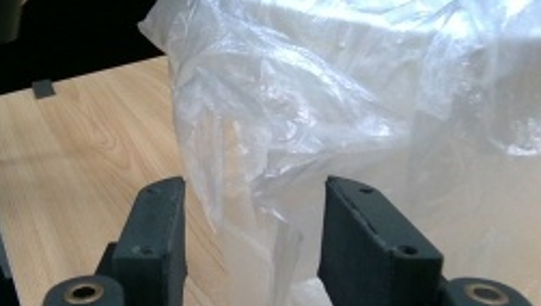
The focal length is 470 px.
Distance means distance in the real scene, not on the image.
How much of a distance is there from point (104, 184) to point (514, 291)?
12.15 inches

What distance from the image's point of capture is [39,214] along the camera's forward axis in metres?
0.31

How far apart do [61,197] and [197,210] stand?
0.10 metres

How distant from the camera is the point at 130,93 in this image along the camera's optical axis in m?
0.48

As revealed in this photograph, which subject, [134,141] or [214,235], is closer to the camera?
[214,235]

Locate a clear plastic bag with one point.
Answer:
[408, 93]

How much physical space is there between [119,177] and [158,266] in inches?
11.44

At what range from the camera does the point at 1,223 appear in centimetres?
29.9

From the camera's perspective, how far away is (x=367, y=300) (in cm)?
8.1

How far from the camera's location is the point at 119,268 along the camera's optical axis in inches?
2.72

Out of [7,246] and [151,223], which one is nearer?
[151,223]

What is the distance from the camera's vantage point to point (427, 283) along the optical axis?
74 mm

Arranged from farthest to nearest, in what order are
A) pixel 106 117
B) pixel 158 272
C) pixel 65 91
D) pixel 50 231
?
pixel 65 91 → pixel 106 117 → pixel 50 231 → pixel 158 272

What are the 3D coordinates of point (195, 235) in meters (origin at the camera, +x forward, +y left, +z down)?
(0.286, 0.047, 0.052)

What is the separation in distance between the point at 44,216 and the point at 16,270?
0.171ft

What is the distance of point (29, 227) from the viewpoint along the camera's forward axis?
0.29 metres

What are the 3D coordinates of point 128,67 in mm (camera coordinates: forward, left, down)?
(543, 167, -100)

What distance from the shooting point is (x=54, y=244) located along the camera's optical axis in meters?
0.28
